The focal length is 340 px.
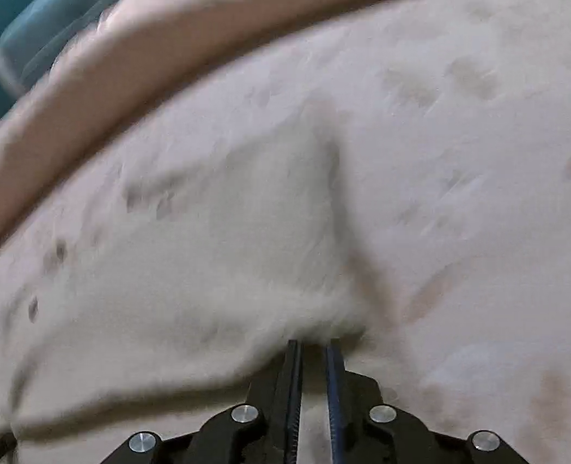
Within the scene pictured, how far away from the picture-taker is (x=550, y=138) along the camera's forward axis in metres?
0.174

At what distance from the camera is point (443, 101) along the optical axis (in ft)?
0.786

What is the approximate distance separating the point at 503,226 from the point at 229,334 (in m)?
0.156

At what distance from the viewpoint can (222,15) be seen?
1.625ft

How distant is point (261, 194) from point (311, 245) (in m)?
0.053

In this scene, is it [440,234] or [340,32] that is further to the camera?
[340,32]

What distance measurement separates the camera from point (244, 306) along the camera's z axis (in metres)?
0.162

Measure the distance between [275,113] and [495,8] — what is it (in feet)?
1.251

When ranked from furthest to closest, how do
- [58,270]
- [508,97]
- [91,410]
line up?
[58,270]
[508,97]
[91,410]

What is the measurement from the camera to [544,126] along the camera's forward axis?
0.600 feet

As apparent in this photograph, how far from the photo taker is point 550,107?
191 mm

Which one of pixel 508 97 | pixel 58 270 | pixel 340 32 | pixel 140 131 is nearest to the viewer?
pixel 508 97

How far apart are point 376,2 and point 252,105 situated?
13.95 inches

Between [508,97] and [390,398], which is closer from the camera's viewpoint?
[390,398]

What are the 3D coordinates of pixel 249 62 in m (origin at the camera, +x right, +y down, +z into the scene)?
(-0.058, -0.260, 0.468)

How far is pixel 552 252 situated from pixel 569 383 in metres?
0.069

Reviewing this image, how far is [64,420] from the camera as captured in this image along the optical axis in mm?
186

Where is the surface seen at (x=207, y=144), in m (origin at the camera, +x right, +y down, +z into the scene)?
(-0.083, -0.094, 0.343)

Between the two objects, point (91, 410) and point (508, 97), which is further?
point (508, 97)

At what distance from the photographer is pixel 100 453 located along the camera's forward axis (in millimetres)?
166

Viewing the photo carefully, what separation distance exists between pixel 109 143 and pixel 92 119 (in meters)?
0.080

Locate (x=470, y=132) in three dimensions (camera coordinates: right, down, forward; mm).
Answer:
(130, -75, 207)

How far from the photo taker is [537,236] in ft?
0.465
